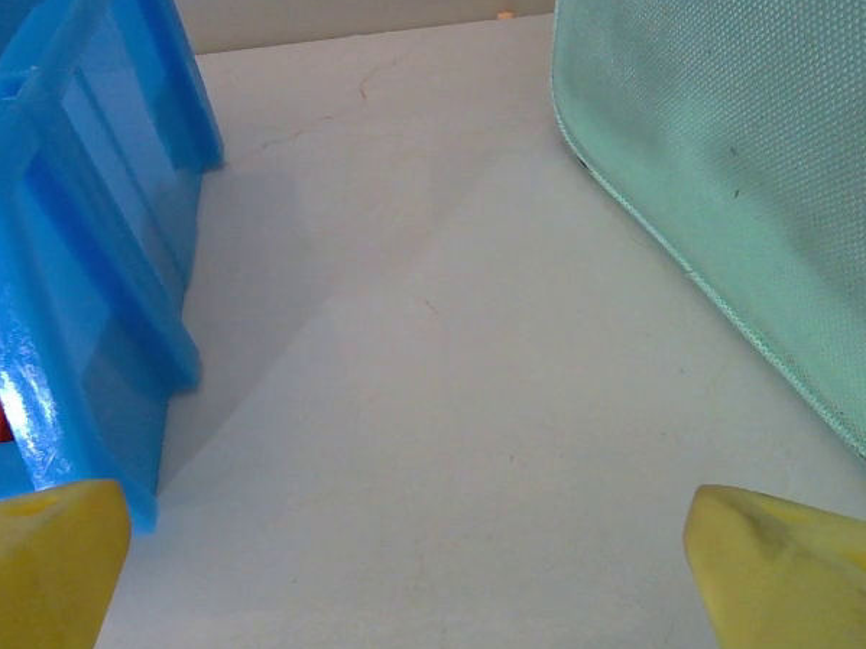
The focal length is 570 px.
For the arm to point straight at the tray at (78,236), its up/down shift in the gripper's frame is 2.6cm up.
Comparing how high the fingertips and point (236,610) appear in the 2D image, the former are higher.
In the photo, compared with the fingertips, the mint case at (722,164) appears higher.
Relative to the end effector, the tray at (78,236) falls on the left.
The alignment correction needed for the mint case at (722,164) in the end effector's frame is 9.9cm to the right and 3.3cm up.
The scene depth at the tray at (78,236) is 13.7cm.
